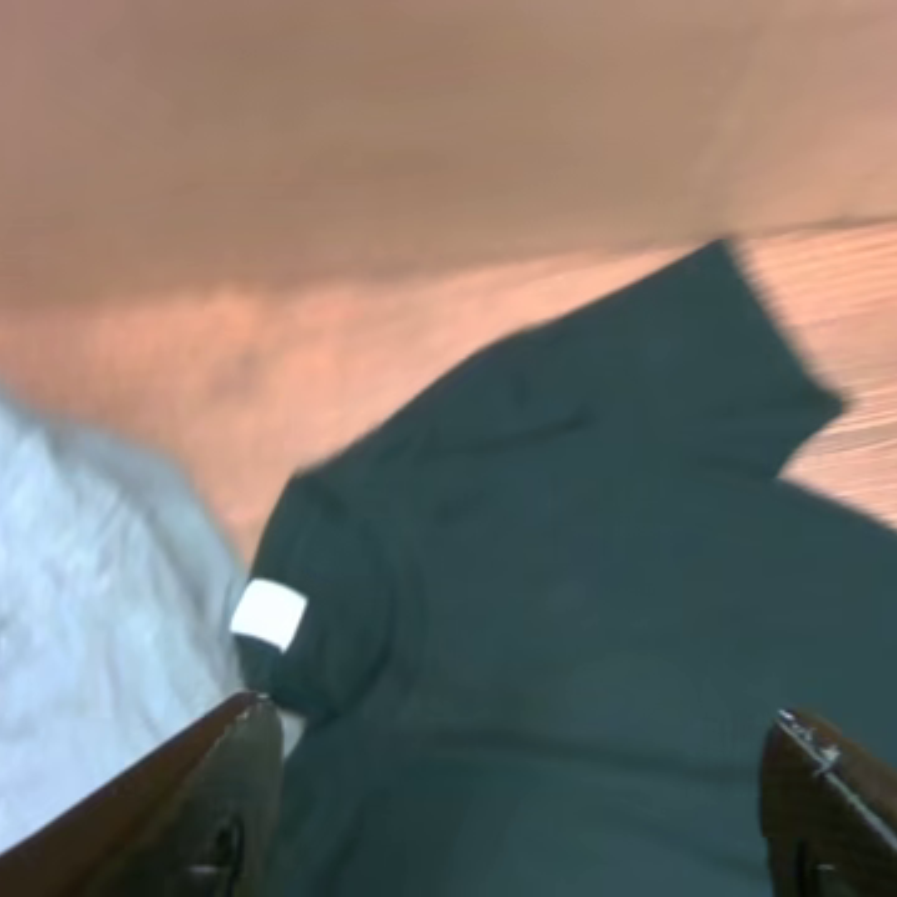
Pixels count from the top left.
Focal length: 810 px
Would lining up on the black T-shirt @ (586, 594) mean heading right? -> Yes
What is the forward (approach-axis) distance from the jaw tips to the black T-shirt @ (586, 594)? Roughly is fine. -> 13in
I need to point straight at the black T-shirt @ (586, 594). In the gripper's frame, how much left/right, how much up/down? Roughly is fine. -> 1in right and 9in down
